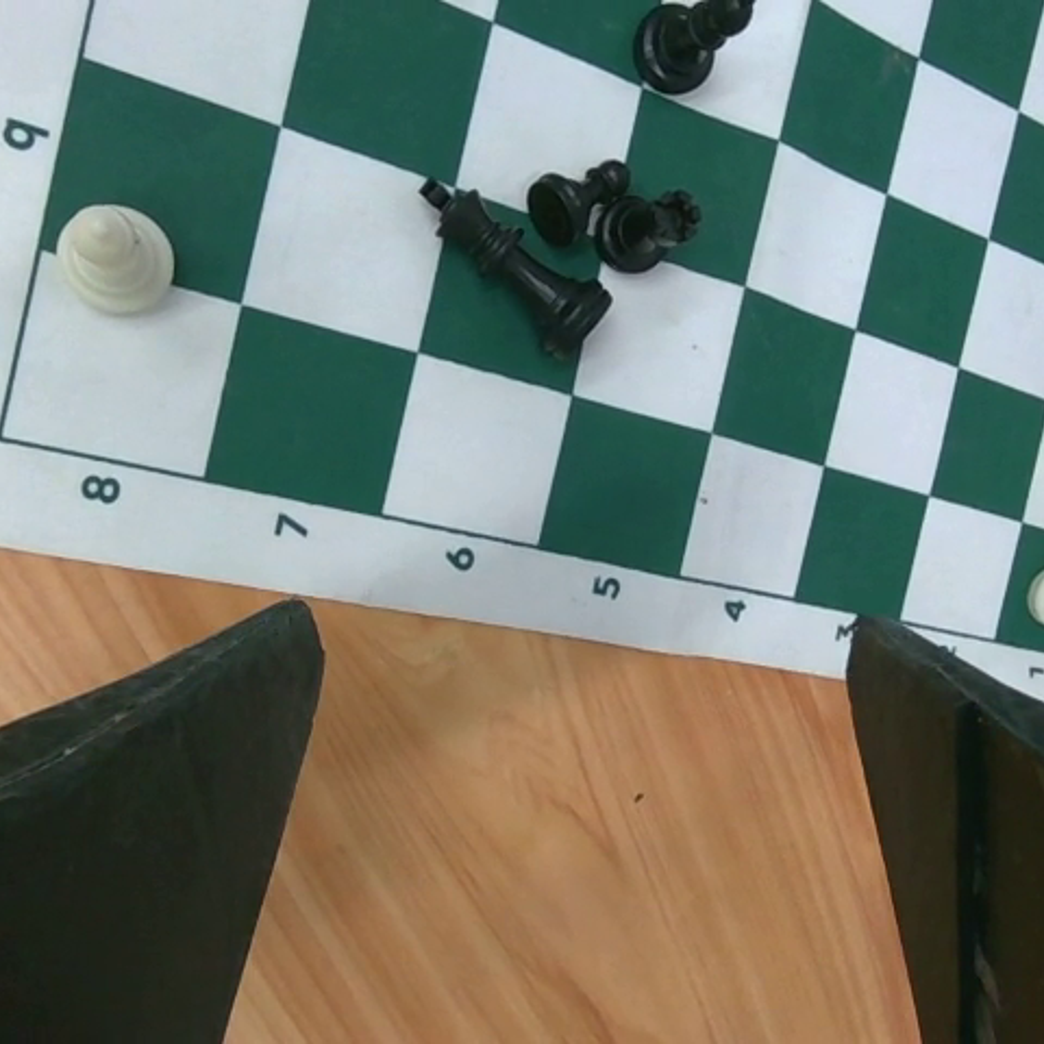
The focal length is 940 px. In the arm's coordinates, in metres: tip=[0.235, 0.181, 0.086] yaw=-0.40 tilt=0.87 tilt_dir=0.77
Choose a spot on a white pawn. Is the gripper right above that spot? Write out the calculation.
White pawn: at (109, 244)
Going straight down, the gripper lands at: (464, 569)
Offset right in the image ≈ -0.067 m
Offset up in the image ≈ 0.066 m
Image right, in the arm's axes = (cos(yaw), sin(yaw)) = (cos(-0.40), sin(-0.40)) = (0.921, -0.389)
Image up, in the arm's axes = (-sin(yaw), cos(yaw)) = (0.389, 0.921)
Move = offset right * image right + offset up * image up = -0.067 * (0.921, -0.389) + 0.066 * (0.389, 0.921) = (-0.036, 0.087) m
New position = tip + move = (0.235, 0.181) + (-0.036, 0.087) = (0.199, 0.268) m
Length of the move = sqrt((-0.036)^2 + 0.087^2) = 0.094 m
Lined up (within 0.02 m)? 0.094 >= 0.02, so no
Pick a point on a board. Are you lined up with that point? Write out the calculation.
Board: at (912, 331)
Going straight down, the gripper lands at: (464, 569)
Offset right in the image ≈ 0.126 m
Offset up in the image ≈ 0.057 m
Image right, in the arm's axes = (cos(yaw), sin(yaw)) = (cos(-0.40), sin(-0.40)) = (0.921, -0.389)
Image up, in the arm's axes = (-sin(yaw), cos(yaw)) = (0.389, 0.921)
Move = offset right * image right + offset up * image up = 0.126 * (0.921, -0.389) + 0.057 * (0.389, 0.921) = (0.138, 0.003) m
New position = tip + move = (0.235, 0.181) + (0.138, 0.003) = (0.373, 0.184) m
Length of the move = sqrt(0.138^2 + 0.003^2) = 0.138 m
Lined up (within 0.02 m)? 0.138 >= 0.02, so no
